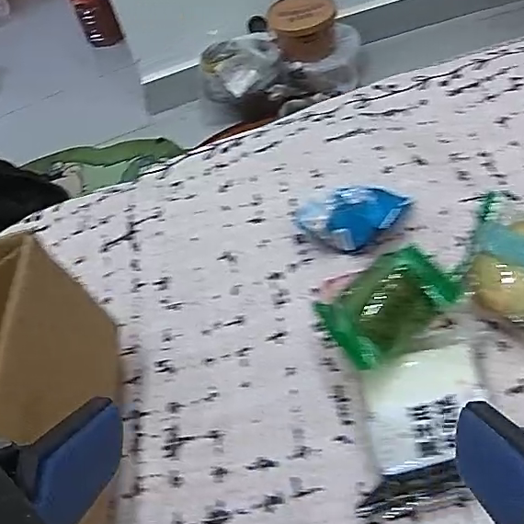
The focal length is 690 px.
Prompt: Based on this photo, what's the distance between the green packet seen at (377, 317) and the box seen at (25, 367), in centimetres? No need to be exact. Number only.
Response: 15

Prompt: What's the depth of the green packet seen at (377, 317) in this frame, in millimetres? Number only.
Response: 285

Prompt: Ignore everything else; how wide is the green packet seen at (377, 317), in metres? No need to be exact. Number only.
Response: 0.04

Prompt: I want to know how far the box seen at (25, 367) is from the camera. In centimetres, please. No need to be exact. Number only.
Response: 26

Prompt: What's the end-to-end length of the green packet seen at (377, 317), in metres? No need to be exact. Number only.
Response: 0.05

